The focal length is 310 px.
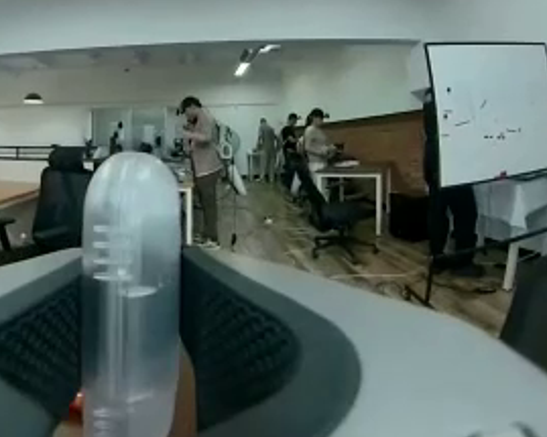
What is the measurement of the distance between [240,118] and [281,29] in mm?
2791

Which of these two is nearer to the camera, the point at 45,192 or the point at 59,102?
the point at 45,192

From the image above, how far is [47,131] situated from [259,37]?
4.178 meters

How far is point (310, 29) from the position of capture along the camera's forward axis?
9.040 feet

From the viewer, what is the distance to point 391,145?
14.589 ft

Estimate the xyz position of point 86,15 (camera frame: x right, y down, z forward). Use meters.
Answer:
(-1.737, -1.927, 2.123)

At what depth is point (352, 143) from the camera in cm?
536.0

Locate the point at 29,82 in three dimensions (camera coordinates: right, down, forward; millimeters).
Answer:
(-4252, -2200, 3869)

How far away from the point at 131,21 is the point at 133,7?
0.519 feet

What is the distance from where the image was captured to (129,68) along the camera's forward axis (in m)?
4.419

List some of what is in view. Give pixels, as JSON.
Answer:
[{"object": "plastic bottle", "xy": [125, 303]}]

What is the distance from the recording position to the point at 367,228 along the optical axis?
405.4cm

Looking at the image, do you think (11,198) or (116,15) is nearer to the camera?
(11,198)

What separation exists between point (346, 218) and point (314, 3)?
2.123 meters

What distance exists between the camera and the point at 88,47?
2231mm

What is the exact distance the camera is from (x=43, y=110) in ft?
13.439

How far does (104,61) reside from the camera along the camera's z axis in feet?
13.813

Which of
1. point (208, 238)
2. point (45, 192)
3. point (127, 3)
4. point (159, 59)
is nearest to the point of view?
point (45, 192)
